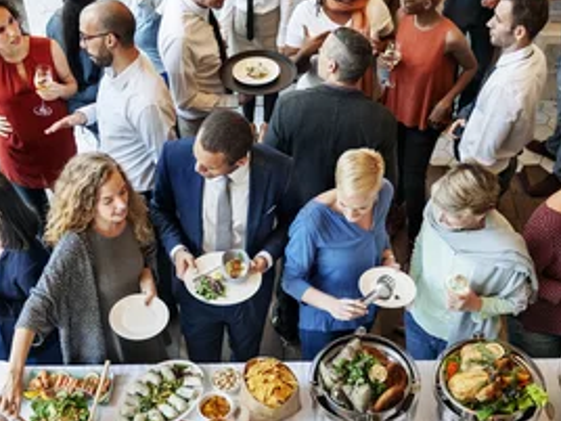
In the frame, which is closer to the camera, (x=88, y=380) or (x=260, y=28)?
(x=88, y=380)

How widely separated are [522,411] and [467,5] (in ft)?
11.4

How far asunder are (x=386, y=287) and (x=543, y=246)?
649 mm

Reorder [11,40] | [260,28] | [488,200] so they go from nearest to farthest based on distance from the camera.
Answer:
[488,200], [11,40], [260,28]

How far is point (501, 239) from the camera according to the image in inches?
117

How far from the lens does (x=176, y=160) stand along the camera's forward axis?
10.8 ft

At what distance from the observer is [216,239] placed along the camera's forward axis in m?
3.38

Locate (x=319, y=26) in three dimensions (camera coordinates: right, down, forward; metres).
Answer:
(0.22, -1.01, 4.50)

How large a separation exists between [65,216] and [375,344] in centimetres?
122

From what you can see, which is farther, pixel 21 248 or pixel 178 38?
pixel 178 38

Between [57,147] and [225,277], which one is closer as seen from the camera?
[225,277]

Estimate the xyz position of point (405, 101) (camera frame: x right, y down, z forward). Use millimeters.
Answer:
(680, -588, 4406)

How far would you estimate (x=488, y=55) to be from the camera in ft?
19.2

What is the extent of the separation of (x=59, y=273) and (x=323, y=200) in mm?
1038

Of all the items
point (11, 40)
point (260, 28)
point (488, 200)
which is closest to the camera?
point (488, 200)

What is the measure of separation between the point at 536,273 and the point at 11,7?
2746 mm

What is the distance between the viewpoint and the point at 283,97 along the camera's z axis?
3.72m

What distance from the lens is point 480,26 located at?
560 cm

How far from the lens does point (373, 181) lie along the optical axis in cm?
295

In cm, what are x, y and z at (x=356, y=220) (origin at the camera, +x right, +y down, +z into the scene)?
(30, 4, 315)

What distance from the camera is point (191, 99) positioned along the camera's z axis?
4.34 meters

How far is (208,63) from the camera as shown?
4.43 meters

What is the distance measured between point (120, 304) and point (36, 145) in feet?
4.84
